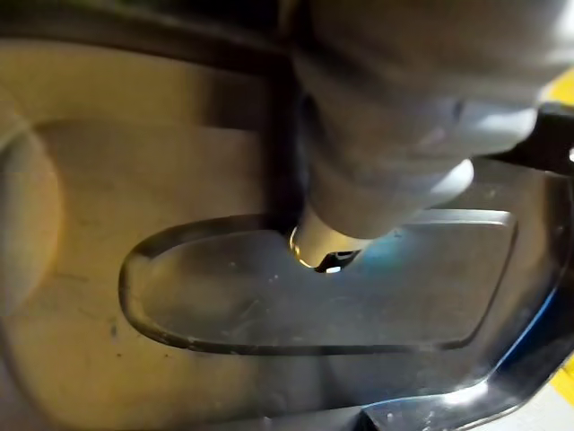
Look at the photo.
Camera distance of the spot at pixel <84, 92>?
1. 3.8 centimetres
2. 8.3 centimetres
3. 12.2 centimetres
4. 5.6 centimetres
2.
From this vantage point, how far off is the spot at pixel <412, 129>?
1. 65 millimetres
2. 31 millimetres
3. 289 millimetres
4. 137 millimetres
1.
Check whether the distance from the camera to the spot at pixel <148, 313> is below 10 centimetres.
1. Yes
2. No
2.
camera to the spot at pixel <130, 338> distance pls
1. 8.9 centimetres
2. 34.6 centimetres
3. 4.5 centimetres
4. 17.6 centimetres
4.
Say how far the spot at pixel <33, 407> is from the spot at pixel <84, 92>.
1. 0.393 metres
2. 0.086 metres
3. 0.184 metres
3.
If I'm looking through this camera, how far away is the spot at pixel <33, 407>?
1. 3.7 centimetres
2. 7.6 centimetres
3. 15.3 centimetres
3.
